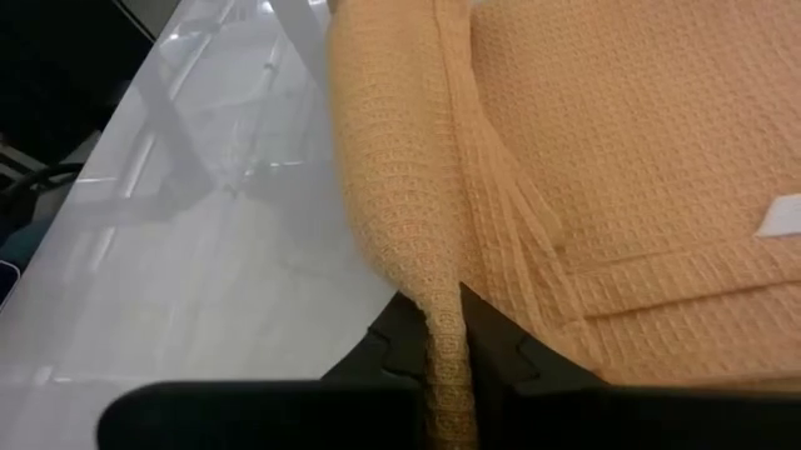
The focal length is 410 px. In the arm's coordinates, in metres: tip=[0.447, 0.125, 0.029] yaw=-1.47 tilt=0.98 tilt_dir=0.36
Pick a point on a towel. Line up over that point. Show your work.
Towel: pixel (441, 294)
Going straight down, the gripper lands at: (441, 295)
Error right in the picture: about 0.005 m
Error up in the picture: about -0.008 m
Picture right, in the arm's axes = (cos(yaw), sin(yaw)) = (cos(-1.47), sin(-1.47)) = (0.101, -0.995)
Picture up, in the arm's axes = (-sin(yaw), cos(yaw)) = (0.995, 0.101)
Move = error right * picture right + error up * picture up = 0.005 * (0.101, -0.995) + (-0.008) * (0.995, 0.101) = (-0.007, -0.006) m
Target = tip + move = (0.447, 0.125) + (-0.007, -0.006) = (0.440, 0.119) m
Distance to move = sqrt((-0.007)^2 + (-0.006)^2) = 0.009 m
Lined up before the move (within 0.02 m)? 0.009 < 0.02, so yes
